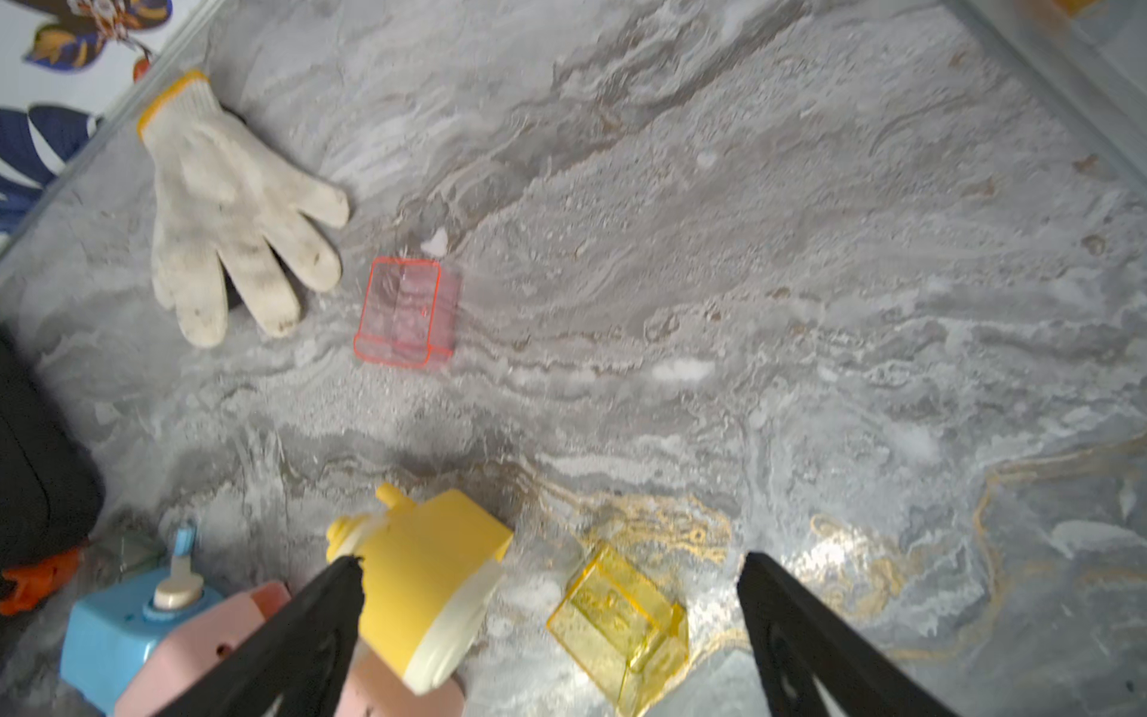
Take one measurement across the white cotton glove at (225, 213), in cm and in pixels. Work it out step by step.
Real size ≈ 13.6 cm
Edge pixels: (156, 297), (277, 152)
Apparent size = √((277 − 156)² + (297 − 152)²) = 189 px
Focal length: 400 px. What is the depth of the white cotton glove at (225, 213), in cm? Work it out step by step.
Depth = focal length × real size / apparent size = 400 × 13.6 / 189 = 28.8 cm
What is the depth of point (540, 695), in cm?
23.8
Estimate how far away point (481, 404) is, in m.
0.26
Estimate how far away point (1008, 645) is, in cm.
18.2
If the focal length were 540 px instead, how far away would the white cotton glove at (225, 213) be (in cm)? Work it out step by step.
Depth = focal length × real size / apparent size = 540 × 13.6 / 189 = 38.9 cm
